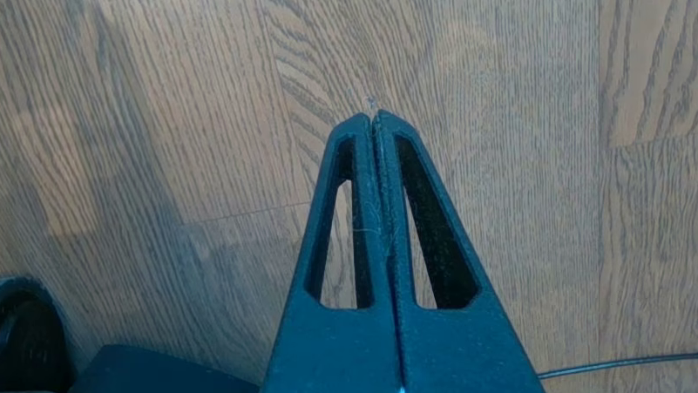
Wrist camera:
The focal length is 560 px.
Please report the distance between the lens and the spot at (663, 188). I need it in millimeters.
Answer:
About 492 mm
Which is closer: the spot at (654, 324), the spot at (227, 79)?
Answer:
The spot at (227, 79)
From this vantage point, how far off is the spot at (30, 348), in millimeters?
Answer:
About 491 mm
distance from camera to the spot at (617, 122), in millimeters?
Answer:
About 461 mm
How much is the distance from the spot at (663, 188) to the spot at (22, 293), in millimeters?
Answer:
About 570 mm
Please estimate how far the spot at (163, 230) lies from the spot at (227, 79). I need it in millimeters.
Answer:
About 158 mm
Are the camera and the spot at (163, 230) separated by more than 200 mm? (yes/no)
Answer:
Yes
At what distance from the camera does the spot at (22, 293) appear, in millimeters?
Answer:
About 493 mm
